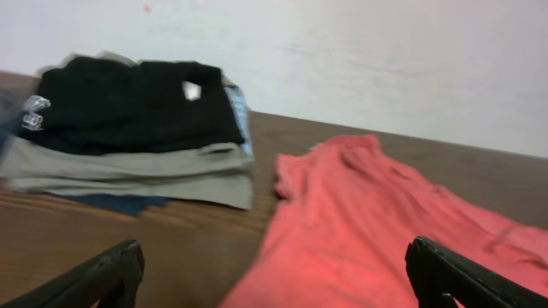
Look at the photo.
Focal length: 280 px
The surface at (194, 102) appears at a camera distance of 37.6 centimeters.
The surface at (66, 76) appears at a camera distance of 33.2 centimeters.
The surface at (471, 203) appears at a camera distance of 46.7 centimeters.
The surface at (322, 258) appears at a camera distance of 30.3 centimeters.
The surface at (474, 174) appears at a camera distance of 56.2 centimeters.
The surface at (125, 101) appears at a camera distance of 32.7 centimeters.
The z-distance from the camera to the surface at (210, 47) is 54.6 centimeters.
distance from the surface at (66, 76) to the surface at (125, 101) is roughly 8.2 centimeters
